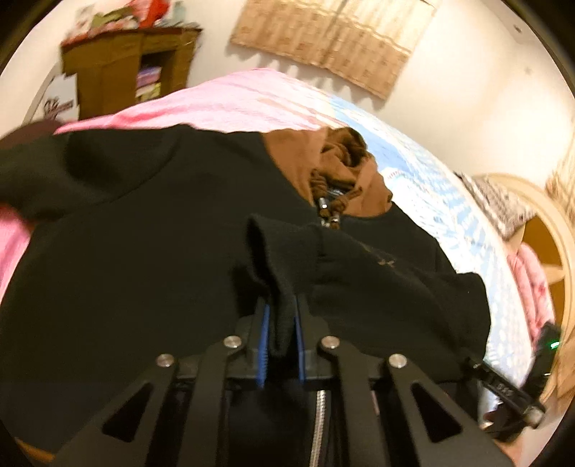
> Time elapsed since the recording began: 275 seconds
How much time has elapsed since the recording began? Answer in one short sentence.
275 seconds have elapsed since the recording began.
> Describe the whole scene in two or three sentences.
A large dark garment with a row of round fasteners is spread out, with part of its fabric bunched up in the middle. It lies over pale and pink patterned fabric, and blurry wooden furniture can be seen in the background.
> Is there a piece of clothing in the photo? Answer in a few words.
Yes, there is.
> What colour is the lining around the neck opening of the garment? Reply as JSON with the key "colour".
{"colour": "brown"}
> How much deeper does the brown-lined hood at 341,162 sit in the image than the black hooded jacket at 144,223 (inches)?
By about 6.7 inches.
